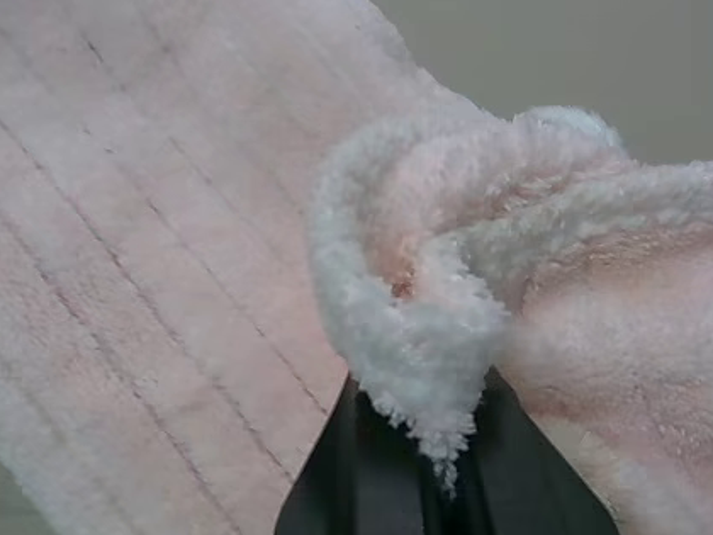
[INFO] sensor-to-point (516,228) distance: 9 centimeters
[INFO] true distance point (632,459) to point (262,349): 5 centimeters
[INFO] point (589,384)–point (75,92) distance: 10 centimeters
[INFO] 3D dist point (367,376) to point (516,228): 3 centimeters
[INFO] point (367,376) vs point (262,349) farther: point (262,349)
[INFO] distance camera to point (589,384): 9 centimeters
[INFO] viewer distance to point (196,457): 9 centimeters
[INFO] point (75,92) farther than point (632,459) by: 4 centimeters
